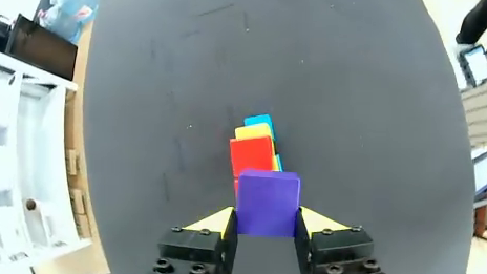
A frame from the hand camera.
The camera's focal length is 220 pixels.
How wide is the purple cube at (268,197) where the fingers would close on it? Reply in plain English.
Best guess: 3.1 centimeters.
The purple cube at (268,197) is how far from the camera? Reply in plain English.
Estimated at 10.7 centimeters.
